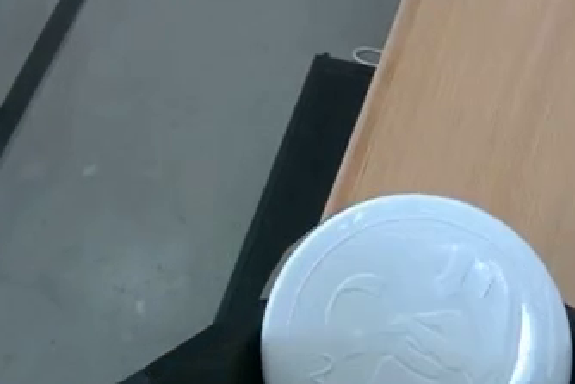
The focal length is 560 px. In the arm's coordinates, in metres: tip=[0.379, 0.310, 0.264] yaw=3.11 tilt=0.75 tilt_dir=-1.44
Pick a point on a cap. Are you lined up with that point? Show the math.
Cap: at (417, 353)
Where the gripper would land if lowered vertically: (407, 324)
Gap right in the picture ≈ 0.002 m
Gap up in the picture ≈ -0.009 m
Picture right, in the arm's axes = (cos(yaw), sin(yaw)) = (cos(3.11), sin(3.11)) = (-1.000, 0.032)
Picture up, in the arm's axes = (-sin(yaw), cos(yaw)) = (-0.032, -1.000)
Move = gap right × picture right + gap up × picture up = 0.002 × (-1.000, 0.032) + (-0.009) × (-0.032, -1.000) = (-0.002, 0.009) m
Target = tip + move = (0.379, 0.310) + (-0.002, 0.009) = (0.377, 0.319) m
Length of the move = √((-0.002)² + 0.009²) = 0.009 m
Lined up (within 0.02 m)? 0.009 < 0.02, so yes
